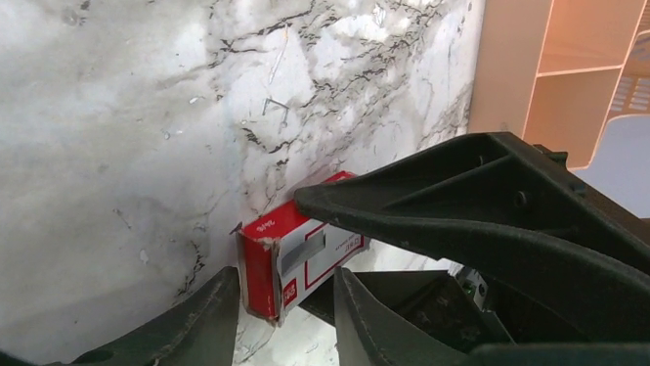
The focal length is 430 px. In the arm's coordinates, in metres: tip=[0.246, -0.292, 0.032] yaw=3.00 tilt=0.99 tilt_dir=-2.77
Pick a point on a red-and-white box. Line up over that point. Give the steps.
Red-and-white box: pixel (294, 247)
Going straight down, the gripper lands at: (266, 268)
Gap right in the picture ≈ 0.012 m
Gap up in the picture ≈ 0.006 m
Picture right, in the arm's axes = (cos(yaw), sin(yaw)) = (cos(3.00), sin(3.00)) = (-0.990, 0.141)
Picture up, in the arm's axes = (-sin(yaw), cos(yaw)) = (-0.141, -0.990)
Move = gap right × picture right + gap up × picture up = 0.012 × (-0.990, 0.141) + 0.006 × (-0.141, -0.990) = (-0.013, -0.004) m
Target = tip + move = (0.246, -0.292) + (-0.013, -0.004) = (0.233, -0.296) m
Length of the move = √((-0.013)² + (-0.004)²) = 0.014 m
Lined up already (within 0.02 m)? 0.014 < 0.02, so yes
